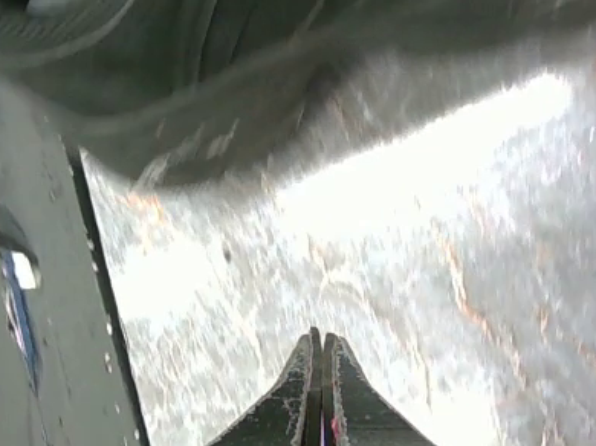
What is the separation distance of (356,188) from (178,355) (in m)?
0.116

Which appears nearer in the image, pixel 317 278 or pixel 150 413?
pixel 317 278

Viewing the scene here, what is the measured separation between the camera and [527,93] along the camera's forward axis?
0.208m

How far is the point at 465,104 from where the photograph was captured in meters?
0.219

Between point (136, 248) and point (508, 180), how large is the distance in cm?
17.7

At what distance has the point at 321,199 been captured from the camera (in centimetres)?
24.6

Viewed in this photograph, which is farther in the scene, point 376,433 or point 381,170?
point 381,170

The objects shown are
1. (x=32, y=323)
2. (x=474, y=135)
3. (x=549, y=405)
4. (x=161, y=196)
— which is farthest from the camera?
(x=32, y=323)

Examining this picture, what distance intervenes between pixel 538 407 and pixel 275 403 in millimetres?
135

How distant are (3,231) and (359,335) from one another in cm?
21.9

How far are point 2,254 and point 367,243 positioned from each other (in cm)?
21.8

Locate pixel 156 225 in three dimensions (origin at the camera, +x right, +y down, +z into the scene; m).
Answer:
(-0.067, 0.001, 0.289)

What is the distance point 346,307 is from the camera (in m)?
0.236

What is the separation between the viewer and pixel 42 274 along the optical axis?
325 millimetres

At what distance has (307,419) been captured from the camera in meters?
0.093

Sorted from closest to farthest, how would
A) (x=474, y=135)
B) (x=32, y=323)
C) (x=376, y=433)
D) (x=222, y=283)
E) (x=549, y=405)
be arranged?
(x=376, y=433) < (x=549, y=405) < (x=474, y=135) < (x=222, y=283) < (x=32, y=323)

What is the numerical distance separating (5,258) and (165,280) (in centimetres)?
11.3

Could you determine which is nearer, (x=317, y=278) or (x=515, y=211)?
(x=515, y=211)

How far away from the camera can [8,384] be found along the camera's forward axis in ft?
1.082

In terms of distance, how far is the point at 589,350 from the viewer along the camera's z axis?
0.190 meters

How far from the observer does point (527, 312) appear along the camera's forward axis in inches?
7.92

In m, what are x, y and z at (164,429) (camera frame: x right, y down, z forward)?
(-0.063, 0.098, 0.278)

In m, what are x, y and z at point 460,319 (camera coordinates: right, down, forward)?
(0.059, 0.035, 0.213)
